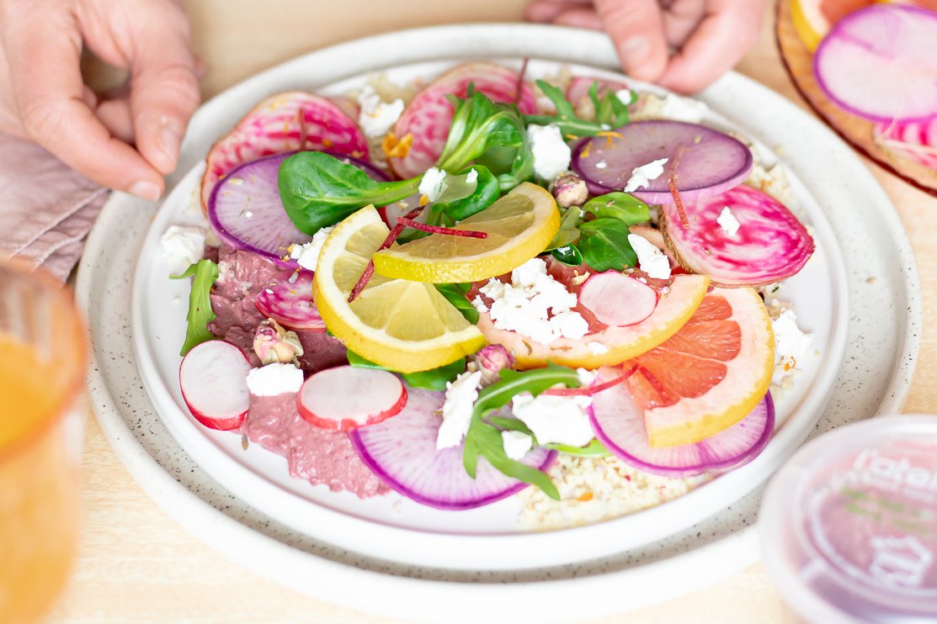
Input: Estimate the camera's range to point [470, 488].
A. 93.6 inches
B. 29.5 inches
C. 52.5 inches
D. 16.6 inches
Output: D.
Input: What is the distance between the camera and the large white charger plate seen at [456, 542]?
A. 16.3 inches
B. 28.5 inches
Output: A.
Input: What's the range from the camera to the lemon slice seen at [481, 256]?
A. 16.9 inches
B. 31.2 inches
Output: A.
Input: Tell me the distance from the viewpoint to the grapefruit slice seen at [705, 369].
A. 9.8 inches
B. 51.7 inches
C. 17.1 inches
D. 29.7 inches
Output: C.
